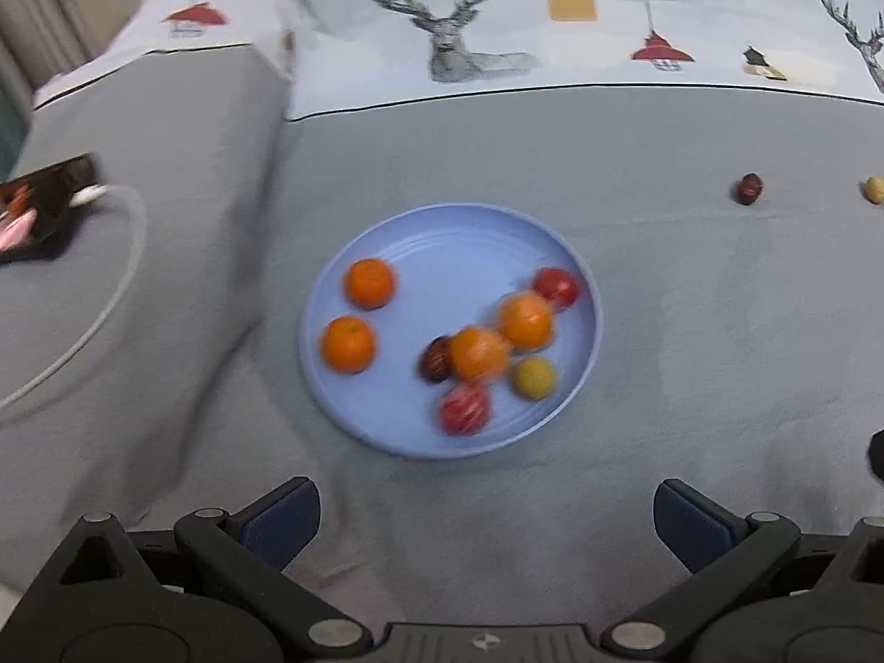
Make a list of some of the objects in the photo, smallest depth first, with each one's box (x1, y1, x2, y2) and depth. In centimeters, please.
red round fruit: [439, 382, 491, 436], 29.6 cm
orange fruit: [449, 326, 510, 382], 30.4 cm
yellow-green round fruit: [511, 356, 557, 401], 31.1 cm
orange fruit: [498, 291, 554, 351], 31.6 cm
brown date fruit: [418, 336, 452, 384], 31.8 cm
orange fruit: [319, 316, 375, 374], 31.8 cm
red round fruit: [531, 267, 579, 311], 33.6 cm
orange fruit: [344, 257, 397, 310], 34.4 cm
blue plate: [299, 203, 602, 458], 37.0 cm
brown date fruit: [736, 173, 763, 205], 39.1 cm

